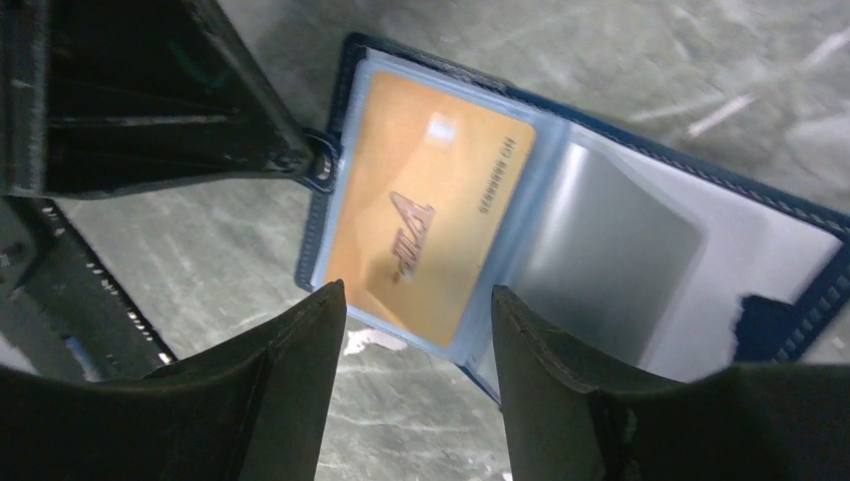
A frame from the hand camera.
The distance from the fingertips to the orange credit card located at (425, 221) is 2.5 centimeters.
The fingertips would draw level with the navy card holder located at (345, 60) after a forward move of 6.1 centimeters.
The arm's lateral step to align the jaws with the navy card holder located at (345, 60) is 2.5 centimeters to the left.
